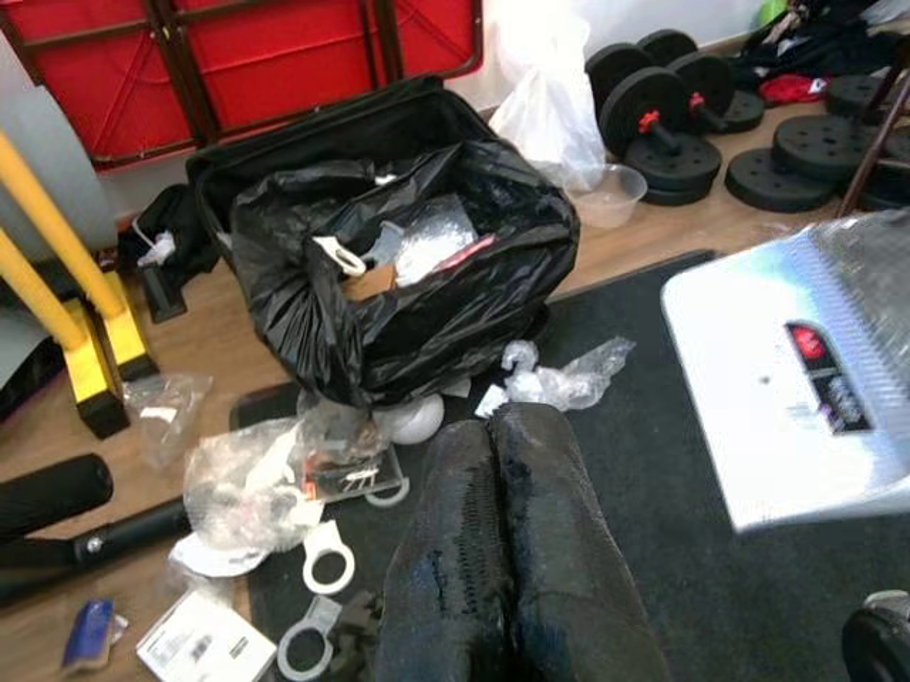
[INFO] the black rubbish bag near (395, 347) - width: 47.8 centimetres
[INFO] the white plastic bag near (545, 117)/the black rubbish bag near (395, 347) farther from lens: The white plastic bag
